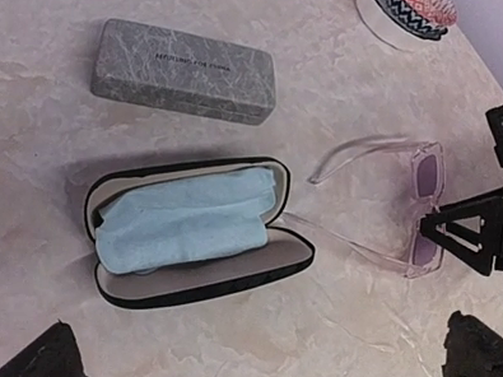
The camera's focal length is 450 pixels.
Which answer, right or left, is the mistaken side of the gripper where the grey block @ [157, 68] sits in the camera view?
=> Right.
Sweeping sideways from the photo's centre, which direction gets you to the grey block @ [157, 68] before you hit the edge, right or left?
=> Left.
